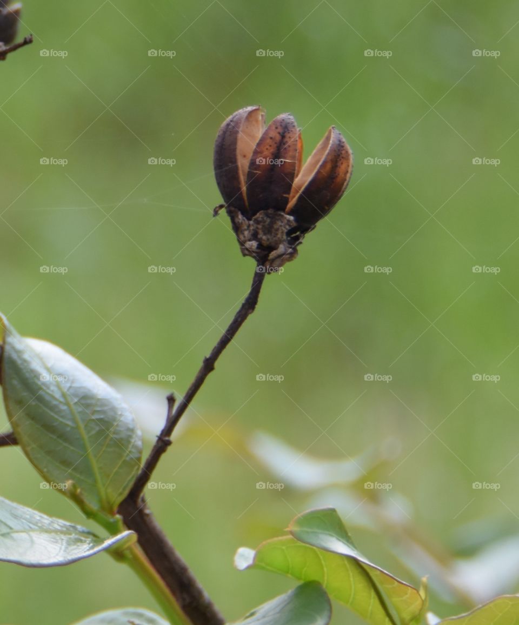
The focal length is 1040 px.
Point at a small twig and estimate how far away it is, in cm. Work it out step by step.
Position in the image: (196, 384)
Edges: (128, 497), (264, 272)
Size in the image = sqrt((264 - 128)**2 + (497 - 272)**2) = 263 px
Physical size ~ 3.3 cm
Distance from the camera = focal length * physical size / size in the image = 1040 * 3.3 / 263 = 13.0 cm
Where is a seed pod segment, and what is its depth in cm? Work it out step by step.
Position in the image: (236, 153)
Edges: (227, 205), (247, 106)
Size in the image = sqrt((247 - 227)**2 + (205 - 106)**2) = 101 px
Physical size ~ 1.3 cm
Distance from the camera = focal length * physical size / size in the image = 1040 * 1.3 / 101 = 13.4 cm
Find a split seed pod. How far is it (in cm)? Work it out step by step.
Position in the image: (276, 183)
Edges: (260, 107), (286, 261)
Size in the image = sqrt((286 - 260)**2 + (261 - 107)**2) = 156 px
Physical size ~ 2.0 cm
Distance from the camera = focal length * physical size / size in the image = 1040 * 2.0 / 156 = 13.3 cm
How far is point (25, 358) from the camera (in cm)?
14.4
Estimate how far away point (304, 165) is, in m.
0.138
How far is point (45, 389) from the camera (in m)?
0.145
